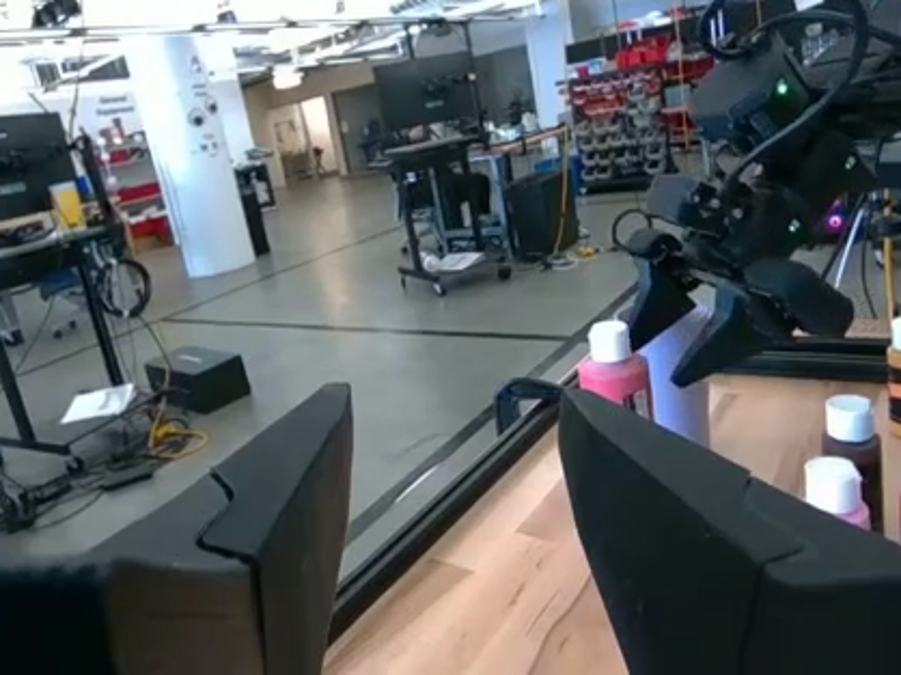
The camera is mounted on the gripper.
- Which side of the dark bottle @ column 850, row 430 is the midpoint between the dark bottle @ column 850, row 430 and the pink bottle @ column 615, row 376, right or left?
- Left
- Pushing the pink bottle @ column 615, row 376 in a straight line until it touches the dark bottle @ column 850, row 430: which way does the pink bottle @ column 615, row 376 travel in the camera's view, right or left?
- Right
